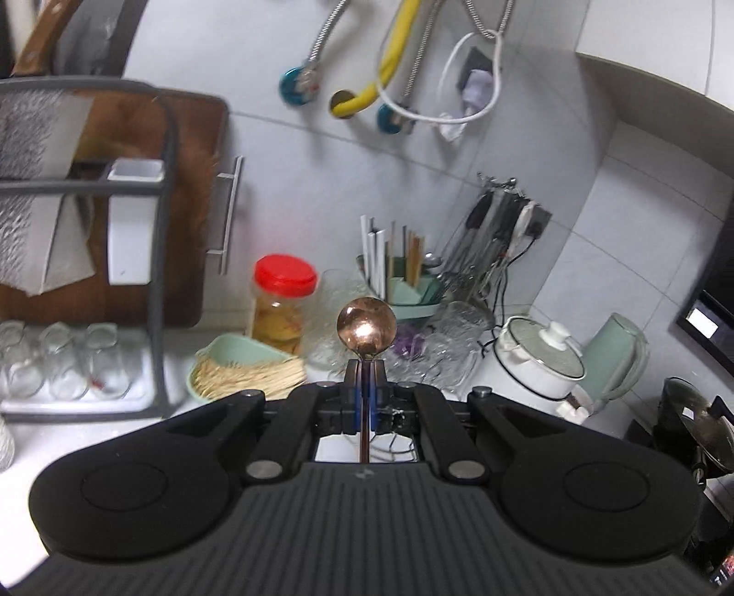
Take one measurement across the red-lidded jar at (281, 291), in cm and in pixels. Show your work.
Real size ≈ 13.3 cm
Endpoints: (268, 344), (290, 256)
Apparent size = √((290 - 268)² + (344 - 256)²) = 91 px
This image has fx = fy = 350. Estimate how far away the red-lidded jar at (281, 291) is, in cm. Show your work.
Distance = focal length · real size / apparent size = 350 · 13.3 / 91 = 51.2 cm
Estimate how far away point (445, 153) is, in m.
0.589
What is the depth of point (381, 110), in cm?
47.4
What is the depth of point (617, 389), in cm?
66.7
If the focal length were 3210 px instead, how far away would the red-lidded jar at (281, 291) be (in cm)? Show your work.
Distance = focal length · real size / apparent size = 3210 · 13.3 / 91 = 469.2 cm
